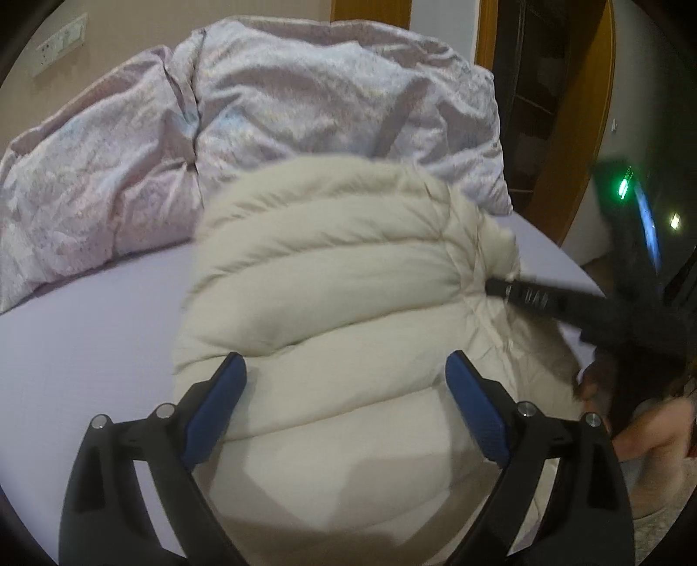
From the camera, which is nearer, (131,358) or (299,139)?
(131,358)

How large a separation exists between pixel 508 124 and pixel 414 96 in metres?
0.959

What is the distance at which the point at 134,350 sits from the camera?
17.9 cm

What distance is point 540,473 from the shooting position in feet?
0.130

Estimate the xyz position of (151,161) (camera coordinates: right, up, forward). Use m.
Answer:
(-0.285, 0.179, 0.283)

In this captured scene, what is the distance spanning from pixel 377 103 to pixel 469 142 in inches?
8.70

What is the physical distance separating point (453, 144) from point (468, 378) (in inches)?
17.83

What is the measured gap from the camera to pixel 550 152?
1.031 meters

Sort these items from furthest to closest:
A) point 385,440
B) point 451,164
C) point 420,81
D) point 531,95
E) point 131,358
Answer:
point 531,95, point 451,164, point 420,81, point 131,358, point 385,440

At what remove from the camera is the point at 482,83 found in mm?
393

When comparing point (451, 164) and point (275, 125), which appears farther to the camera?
point (451, 164)

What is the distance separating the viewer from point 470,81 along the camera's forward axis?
37.6 cm

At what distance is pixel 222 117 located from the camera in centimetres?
29.5

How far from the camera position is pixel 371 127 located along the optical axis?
33.3 cm

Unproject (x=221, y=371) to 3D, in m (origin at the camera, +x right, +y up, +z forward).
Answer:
(-0.047, -0.032, 0.089)

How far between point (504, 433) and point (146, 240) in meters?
0.430

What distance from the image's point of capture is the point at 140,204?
276mm
